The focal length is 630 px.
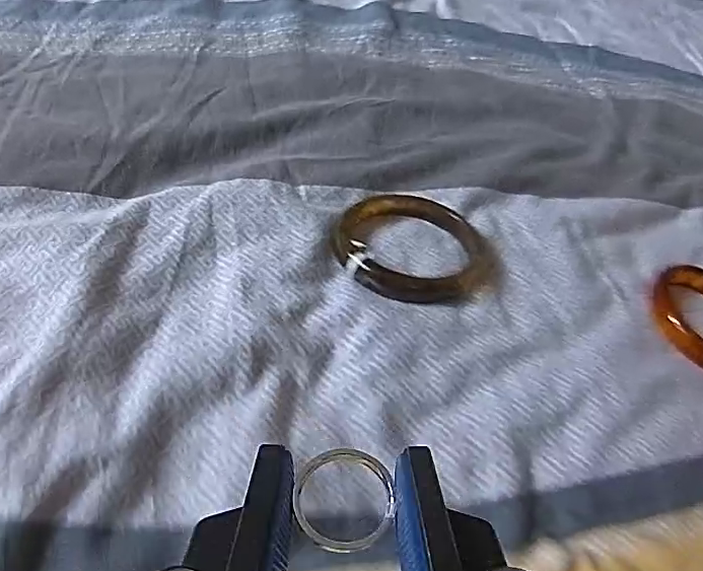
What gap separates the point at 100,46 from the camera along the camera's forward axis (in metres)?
0.40

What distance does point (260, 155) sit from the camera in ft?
1.11

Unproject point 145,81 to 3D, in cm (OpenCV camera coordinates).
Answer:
(-13.3, -13.3, 37.5)

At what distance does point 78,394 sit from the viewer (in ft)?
0.72

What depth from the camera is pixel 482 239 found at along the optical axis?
0.32 metres

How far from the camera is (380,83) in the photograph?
1.369 ft

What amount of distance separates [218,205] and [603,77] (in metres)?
0.40

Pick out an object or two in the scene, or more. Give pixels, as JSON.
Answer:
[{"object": "small silver ring", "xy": [343, 511]}, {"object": "dark brown bangle", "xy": [412, 251]}]

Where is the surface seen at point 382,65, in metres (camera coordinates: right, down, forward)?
(0.023, -0.161, 0.439)

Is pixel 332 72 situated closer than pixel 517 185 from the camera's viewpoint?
No

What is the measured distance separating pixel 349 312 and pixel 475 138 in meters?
0.18

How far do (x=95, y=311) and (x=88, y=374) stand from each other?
1.23 inches

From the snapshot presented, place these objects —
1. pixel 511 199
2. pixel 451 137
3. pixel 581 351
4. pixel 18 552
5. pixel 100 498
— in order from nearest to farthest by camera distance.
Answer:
pixel 18 552, pixel 100 498, pixel 581 351, pixel 511 199, pixel 451 137

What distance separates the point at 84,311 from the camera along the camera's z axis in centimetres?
24.3

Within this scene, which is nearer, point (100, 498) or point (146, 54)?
point (100, 498)

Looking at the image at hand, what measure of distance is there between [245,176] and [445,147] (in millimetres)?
127

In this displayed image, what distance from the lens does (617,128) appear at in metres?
0.45

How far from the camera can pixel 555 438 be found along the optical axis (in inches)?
9.70
